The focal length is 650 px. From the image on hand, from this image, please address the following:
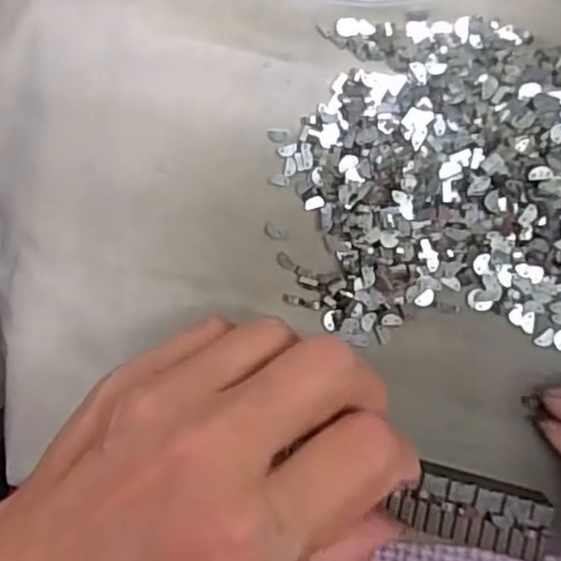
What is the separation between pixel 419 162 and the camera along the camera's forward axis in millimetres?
207

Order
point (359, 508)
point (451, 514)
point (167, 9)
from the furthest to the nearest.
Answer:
1. point (451, 514)
2. point (167, 9)
3. point (359, 508)

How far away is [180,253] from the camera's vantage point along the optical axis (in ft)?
0.724

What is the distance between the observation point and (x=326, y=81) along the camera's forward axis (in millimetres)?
211

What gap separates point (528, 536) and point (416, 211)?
0.101 metres

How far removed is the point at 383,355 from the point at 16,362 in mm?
130

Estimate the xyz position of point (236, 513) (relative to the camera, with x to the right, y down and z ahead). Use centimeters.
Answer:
(-1.1, 5.1, 15.9)

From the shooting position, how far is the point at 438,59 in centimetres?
20.9

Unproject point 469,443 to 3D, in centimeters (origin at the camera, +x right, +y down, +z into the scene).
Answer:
(5.7, 4.8, 23.2)

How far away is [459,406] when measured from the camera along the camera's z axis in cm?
23.1

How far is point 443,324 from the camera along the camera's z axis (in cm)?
22.5

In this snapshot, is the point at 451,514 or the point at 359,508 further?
the point at 451,514

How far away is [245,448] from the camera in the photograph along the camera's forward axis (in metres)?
0.166

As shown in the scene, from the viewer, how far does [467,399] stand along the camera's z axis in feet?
0.756

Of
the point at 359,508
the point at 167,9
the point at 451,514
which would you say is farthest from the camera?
the point at 451,514

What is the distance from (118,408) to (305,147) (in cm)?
10.0

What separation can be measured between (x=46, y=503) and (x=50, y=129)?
12.2 cm

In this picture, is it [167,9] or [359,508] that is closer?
[359,508]

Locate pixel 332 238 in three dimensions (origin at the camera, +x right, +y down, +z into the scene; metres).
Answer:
(0.016, -0.015, 0.220)

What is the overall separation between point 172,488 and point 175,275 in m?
0.078

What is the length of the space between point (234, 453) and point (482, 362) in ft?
0.322

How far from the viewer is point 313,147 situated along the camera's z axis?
0.700 ft

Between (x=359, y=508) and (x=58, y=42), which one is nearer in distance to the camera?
(x=359, y=508)
